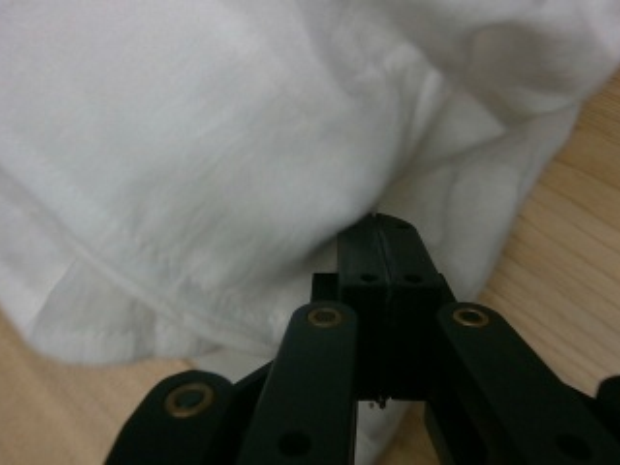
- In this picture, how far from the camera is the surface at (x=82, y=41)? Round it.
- 15 cm.
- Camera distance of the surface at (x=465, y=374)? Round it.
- 6 cm.
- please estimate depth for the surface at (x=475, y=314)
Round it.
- 7 cm.
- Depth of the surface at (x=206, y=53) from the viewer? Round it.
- 14 cm.
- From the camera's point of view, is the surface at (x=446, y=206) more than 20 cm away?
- No.
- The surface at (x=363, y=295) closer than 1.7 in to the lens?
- No.
